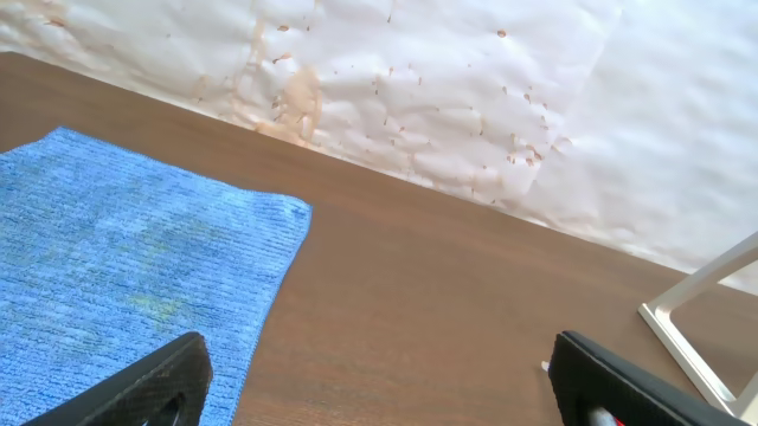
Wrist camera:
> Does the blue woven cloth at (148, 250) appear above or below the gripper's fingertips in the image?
above
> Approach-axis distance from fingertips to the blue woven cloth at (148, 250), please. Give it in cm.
about 19.1 centimetres
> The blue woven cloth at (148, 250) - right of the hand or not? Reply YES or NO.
NO
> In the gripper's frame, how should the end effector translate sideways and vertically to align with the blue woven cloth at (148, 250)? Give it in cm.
20.0 centimetres to the left, 9.7 centimetres down
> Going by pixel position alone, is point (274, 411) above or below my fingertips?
below
